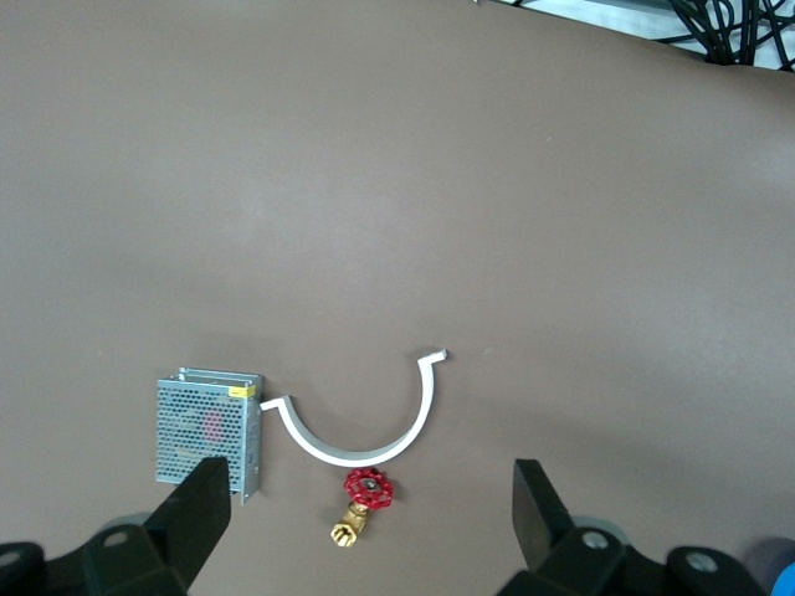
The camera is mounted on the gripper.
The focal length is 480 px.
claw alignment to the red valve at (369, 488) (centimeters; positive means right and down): (-2.2, +14.8)
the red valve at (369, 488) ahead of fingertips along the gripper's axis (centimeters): 29.9
